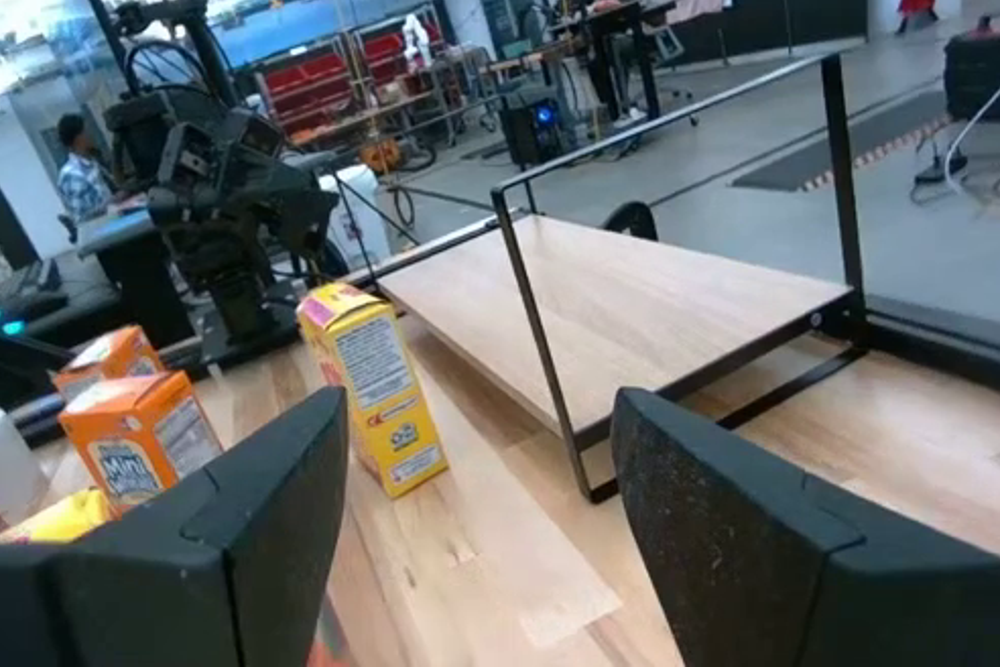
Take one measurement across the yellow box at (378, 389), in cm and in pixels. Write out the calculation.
Real size ≈ 13.9 cm
Edge pixels: (331, 284), (421, 483)
Apparent size = sqrt((421 - 331)^2 + (483 - 284)^2) = 218 px
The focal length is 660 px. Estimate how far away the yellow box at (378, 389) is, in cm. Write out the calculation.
Depth = focal length * real size / apparent size = 660 * 13.9 / 218 = 42.1 cm
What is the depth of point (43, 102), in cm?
437.8
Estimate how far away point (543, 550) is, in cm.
33.6
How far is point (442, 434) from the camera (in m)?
0.470
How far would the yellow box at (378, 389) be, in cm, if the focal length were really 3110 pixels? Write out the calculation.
Depth = focal length * real size / apparent size = 3110 * 13.9 / 218 = 198.3 cm
